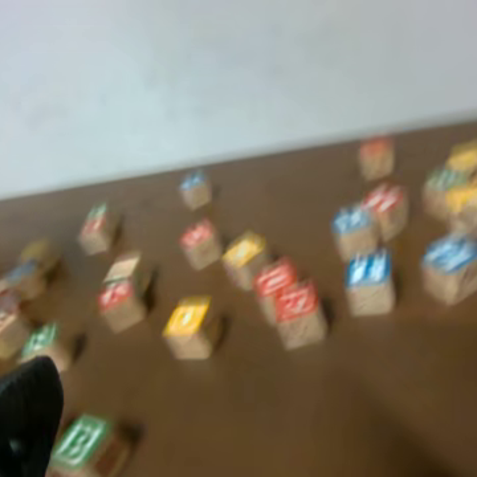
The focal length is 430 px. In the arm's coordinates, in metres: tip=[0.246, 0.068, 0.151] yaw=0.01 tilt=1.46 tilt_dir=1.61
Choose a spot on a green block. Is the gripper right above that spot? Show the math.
Green block: at (84, 441)
Where the gripper would land: below the image
Offset right in the image ≈ -0.165 m
Offset up in the image ≈ 0.101 m
Image right, in the arm's axes = (cos(yaw), sin(yaw)) = (cos(0.01), sin(0.01)) = (1.000, 0.010)
Image up, in the arm's axes = (-sin(yaw), cos(yaw)) = (-0.010, 1.000)
Move = offset right · image right + offset up · image up = -0.165 · (1.000, 0.010) + 0.101 · (-0.010, 1.000) = (-0.166, 0.099) m
Target = tip + move = (0.246, 0.068) + (-0.166, 0.099) = (0.080, 0.167) m
Length of the move = √((-0.166)² + 0.099²) = 0.193 m
Lined up (within 0.02 m)? 0.193 ≥ 0.02, so no
